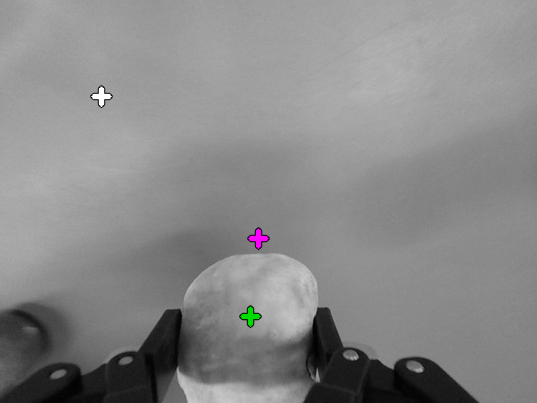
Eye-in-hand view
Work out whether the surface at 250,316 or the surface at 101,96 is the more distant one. surface at 101,96
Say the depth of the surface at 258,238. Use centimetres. 33.6
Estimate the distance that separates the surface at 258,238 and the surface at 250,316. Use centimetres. 20.6
